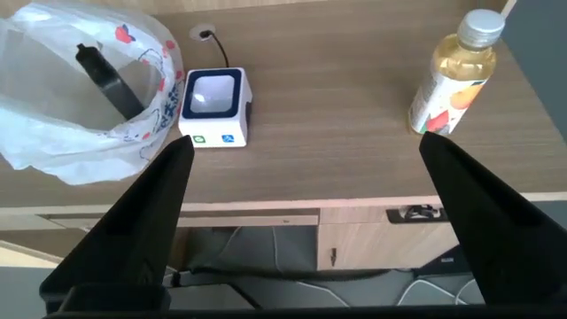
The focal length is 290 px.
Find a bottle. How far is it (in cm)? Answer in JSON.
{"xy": [463, 63], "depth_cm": 32.1}
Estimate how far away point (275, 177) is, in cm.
42.1
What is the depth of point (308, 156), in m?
0.44
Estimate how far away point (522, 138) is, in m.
0.42
